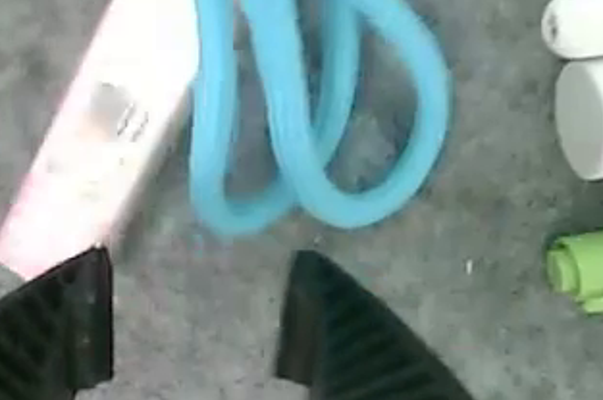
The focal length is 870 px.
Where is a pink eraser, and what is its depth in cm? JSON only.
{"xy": [104, 131], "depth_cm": 14.4}
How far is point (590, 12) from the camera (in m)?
0.134
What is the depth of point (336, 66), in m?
0.143
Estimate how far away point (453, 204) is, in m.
0.156
